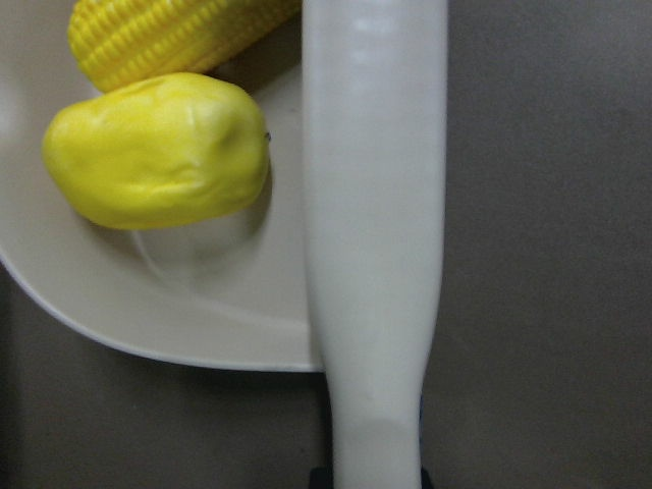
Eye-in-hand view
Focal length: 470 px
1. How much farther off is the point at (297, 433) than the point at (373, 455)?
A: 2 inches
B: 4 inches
B
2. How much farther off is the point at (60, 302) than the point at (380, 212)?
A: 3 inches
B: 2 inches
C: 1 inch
A
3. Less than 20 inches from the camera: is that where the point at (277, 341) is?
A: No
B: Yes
B
